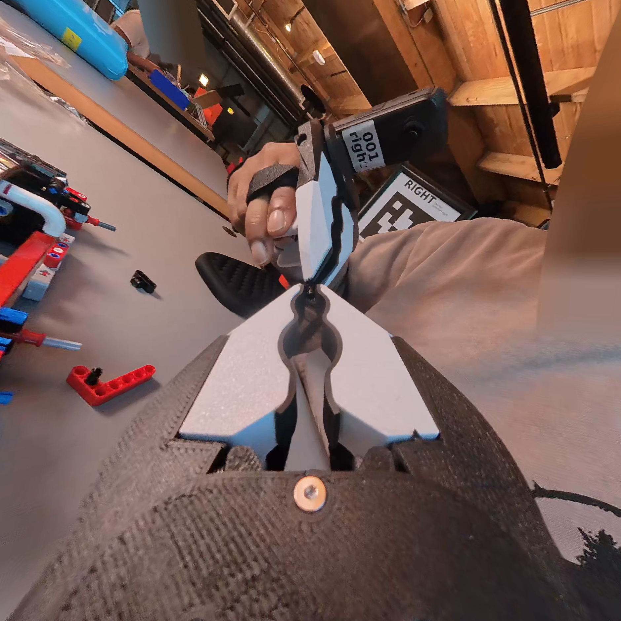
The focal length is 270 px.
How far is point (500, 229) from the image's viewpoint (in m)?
0.31

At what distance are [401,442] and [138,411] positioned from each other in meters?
0.16

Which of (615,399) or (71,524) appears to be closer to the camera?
(71,524)

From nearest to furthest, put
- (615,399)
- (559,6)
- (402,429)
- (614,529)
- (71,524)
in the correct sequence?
(402,429)
(71,524)
(614,529)
(615,399)
(559,6)

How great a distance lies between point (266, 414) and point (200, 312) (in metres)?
0.23

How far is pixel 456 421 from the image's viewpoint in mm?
67

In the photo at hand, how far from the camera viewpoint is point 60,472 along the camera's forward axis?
0.11 metres

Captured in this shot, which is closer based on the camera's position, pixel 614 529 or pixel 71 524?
pixel 71 524

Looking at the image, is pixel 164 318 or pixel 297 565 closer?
pixel 297 565

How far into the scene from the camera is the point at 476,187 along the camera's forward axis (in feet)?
14.80

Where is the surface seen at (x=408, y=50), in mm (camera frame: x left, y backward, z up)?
(-1183, -3226, 3130)

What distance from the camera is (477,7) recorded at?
2670mm

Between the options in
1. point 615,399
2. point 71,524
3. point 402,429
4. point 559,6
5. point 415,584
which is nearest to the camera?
point 415,584

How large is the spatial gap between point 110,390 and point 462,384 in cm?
24.4

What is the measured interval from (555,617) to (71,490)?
15.8 cm

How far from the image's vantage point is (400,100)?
0.21m

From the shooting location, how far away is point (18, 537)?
0.09 metres

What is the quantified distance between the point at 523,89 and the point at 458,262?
3.58 m

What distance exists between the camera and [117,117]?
0.50 metres

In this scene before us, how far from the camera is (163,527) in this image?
0.05 m

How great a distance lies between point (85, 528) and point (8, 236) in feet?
0.74

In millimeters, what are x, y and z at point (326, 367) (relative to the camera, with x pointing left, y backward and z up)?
(-17, -287, -62)

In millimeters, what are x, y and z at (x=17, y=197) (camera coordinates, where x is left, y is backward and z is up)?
(144, -132, 55)
